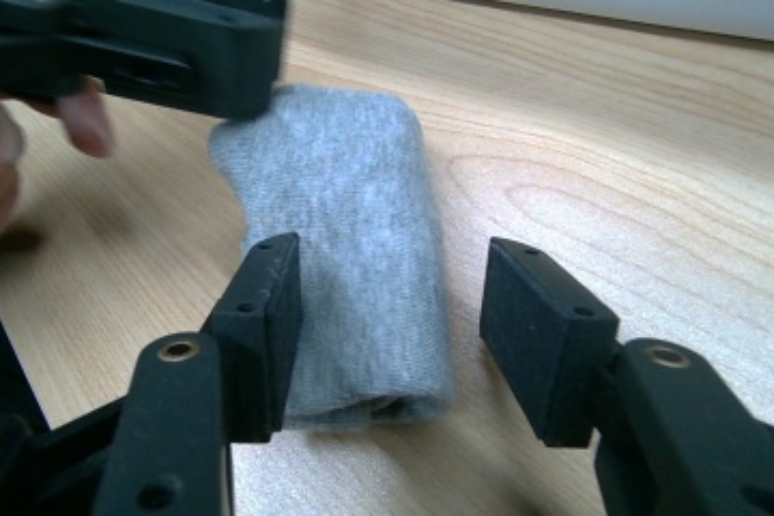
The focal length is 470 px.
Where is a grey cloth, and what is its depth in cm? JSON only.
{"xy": [321, 164], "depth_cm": 10.1}
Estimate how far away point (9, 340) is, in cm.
17.3
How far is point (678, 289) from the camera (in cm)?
10.4
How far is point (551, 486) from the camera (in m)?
0.093
